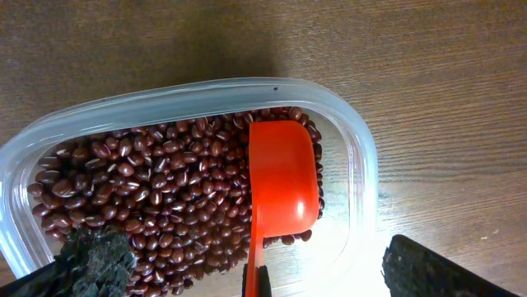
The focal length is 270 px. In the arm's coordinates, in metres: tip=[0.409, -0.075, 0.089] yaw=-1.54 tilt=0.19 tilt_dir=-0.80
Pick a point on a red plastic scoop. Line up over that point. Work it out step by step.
Red plastic scoop: pixel (284, 186)
Where the gripper would land: (247, 184)
Offset right in the picture ≈ 0.015 m
Offset up in the picture ≈ 0.009 m
Picture right, in the arm's axes = (cos(yaw), sin(yaw)) = (cos(-1.54), sin(-1.54)) = (0.031, -1.000)
Picture up, in the arm's axes = (-sin(yaw), cos(yaw)) = (1.000, 0.031)
Move = offset right · picture right + offset up · picture up = 0.015 · (0.031, -1.000) + 0.009 · (1.000, 0.031) = (0.009, -0.015) m
Target = tip + move = (0.409, -0.075) + (0.009, -0.015) = (0.418, -0.090) m
Distance to move = √(0.009² + (-0.015)²) = 0.017 m
Lined up before the move (within 0.02 m)? 0.017 < 0.02, so yes
